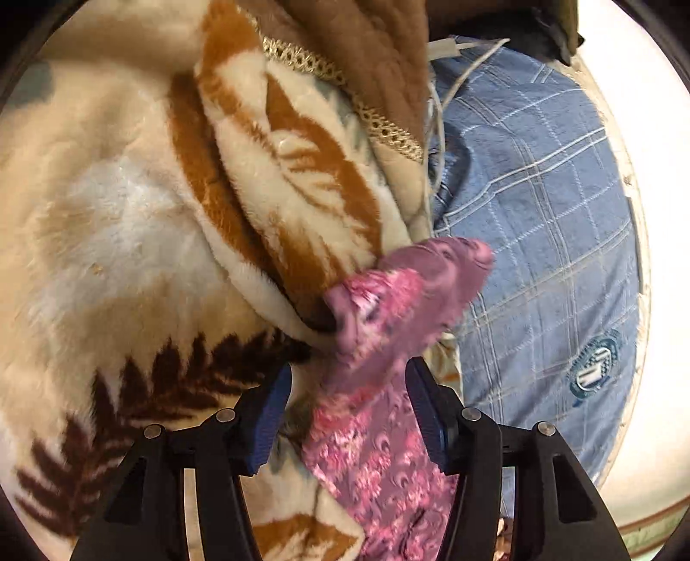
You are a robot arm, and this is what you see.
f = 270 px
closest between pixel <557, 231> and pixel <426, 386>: pixel <426, 386>
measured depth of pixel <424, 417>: 0.087 m
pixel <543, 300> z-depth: 0.339 m
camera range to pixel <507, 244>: 0.348 m
